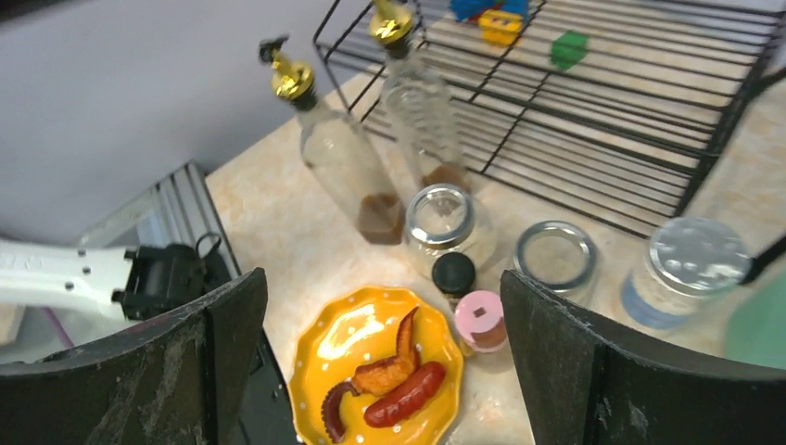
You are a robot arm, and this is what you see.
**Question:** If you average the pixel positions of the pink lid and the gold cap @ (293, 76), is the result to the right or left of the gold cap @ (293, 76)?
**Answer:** Right.

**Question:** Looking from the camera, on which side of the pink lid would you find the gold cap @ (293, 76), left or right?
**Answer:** Left.

